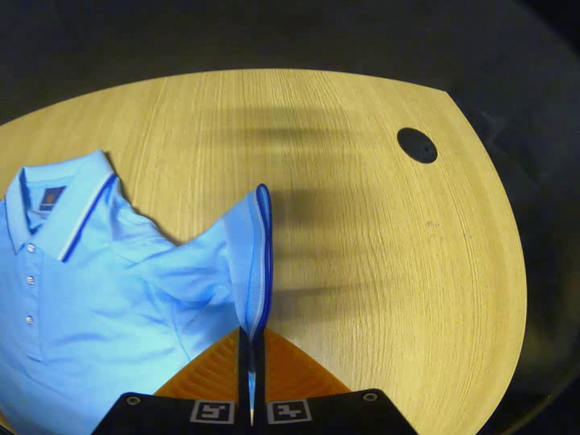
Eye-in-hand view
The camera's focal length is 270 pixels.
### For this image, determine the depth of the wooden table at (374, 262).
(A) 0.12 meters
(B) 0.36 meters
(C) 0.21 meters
C

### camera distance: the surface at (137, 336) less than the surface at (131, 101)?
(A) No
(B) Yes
B

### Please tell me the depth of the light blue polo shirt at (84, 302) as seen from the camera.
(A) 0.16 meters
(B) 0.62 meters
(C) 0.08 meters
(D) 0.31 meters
A

